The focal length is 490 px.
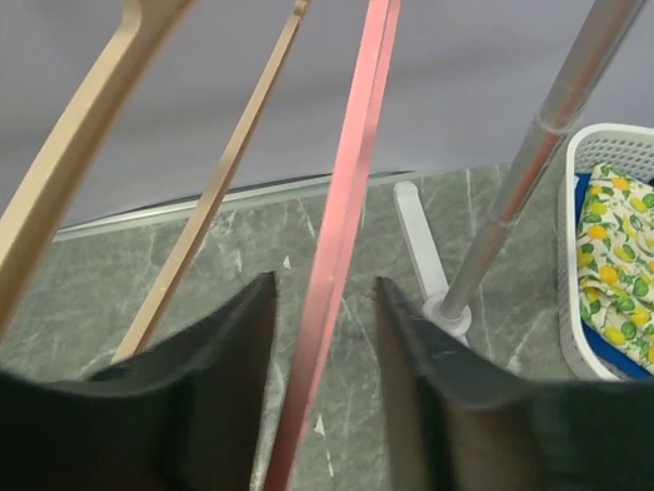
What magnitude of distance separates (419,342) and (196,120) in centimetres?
49.5

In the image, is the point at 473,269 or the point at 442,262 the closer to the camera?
the point at 473,269

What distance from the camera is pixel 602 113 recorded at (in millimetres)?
653

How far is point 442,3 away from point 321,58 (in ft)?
0.417

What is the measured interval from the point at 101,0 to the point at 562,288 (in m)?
0.540

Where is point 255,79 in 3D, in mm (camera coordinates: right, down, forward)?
(-73, -170, 497)

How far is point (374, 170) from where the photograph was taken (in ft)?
2.224

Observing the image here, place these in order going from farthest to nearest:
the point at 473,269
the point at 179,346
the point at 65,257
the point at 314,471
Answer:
the point at 65,257
the point at 314,471
the point at 473,269
the point at 179,346

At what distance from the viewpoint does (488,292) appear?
60.1cm

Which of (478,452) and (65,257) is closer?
(478,452)

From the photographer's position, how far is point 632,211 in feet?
1.888

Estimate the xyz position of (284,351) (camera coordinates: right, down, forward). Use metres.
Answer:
(-0.048, 0.120, 0.565)

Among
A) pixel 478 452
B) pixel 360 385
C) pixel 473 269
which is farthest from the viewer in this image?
pixel 360 385

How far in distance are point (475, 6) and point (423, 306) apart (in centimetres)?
32.2

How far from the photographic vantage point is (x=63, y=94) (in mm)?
459

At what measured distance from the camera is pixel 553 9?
0.476 metres

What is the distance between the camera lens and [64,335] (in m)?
0.569

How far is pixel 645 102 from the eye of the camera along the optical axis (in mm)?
648

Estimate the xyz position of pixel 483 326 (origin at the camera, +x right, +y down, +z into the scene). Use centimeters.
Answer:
(18.7, 9.6, 58.1)

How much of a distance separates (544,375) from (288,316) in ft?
0.997

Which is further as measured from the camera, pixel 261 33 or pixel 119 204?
pixel 119 204

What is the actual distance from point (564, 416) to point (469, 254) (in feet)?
1.303

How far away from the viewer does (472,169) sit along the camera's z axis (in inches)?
26.98
